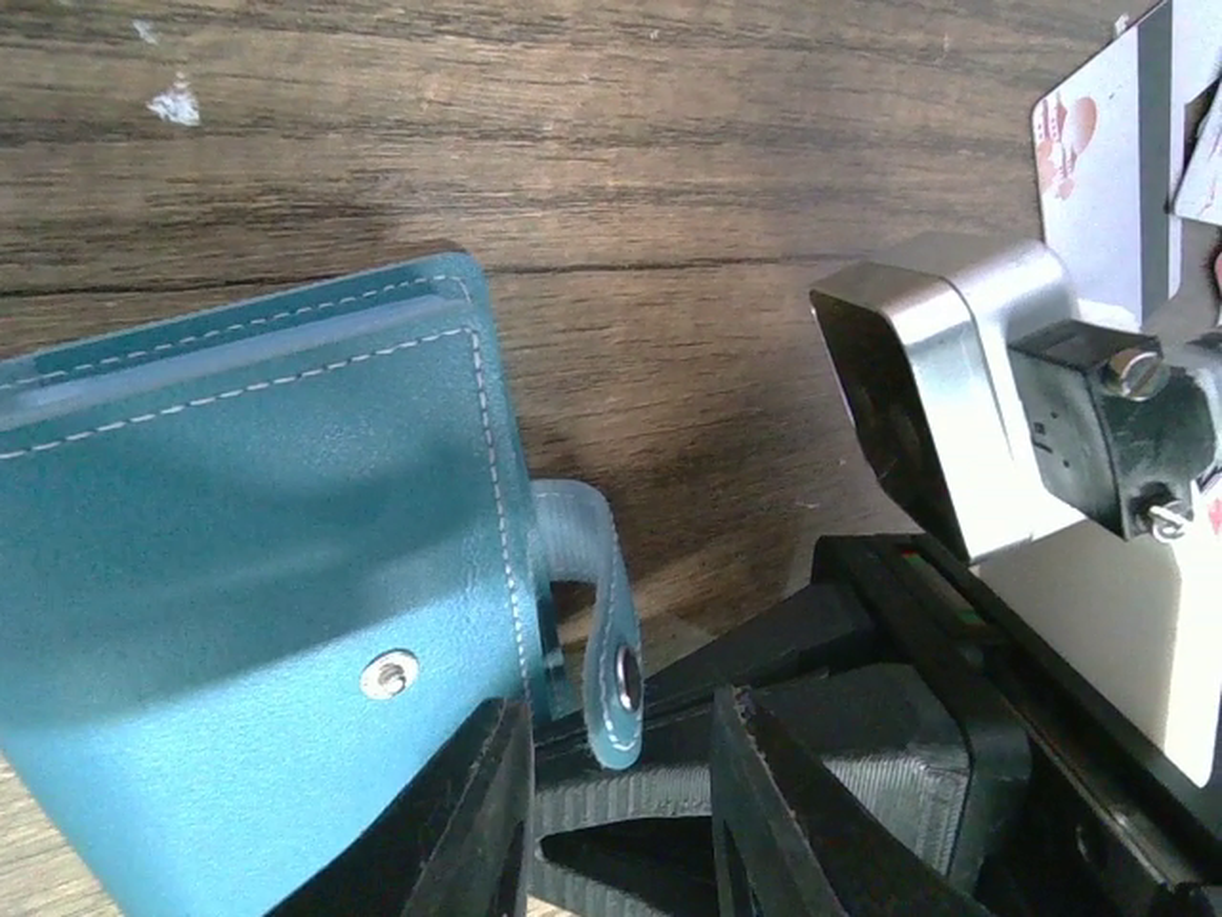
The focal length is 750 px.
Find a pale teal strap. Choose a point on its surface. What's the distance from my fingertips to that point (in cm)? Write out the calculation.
Where the fingertips would meet: pixel (623, 737), depth ≈ 9.5 cm
Pale teal strap: pixel (575, 514), depth ≈ 12.3 cm
Forward = object depth - fingertip depth = 12.3 - 9.5 = 2.8 cm
Right of the fingertips ≈ -0.8 cm
Down from the fingertips ≈ -2.7 cm
Straight-line distance = √(forward² + right² + down²) = √(2.8² + (-0.8)² + (-2.7)²) = 4.0 cm
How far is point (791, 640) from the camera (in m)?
0.133
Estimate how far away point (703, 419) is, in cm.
15.0
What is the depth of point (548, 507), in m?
0.123
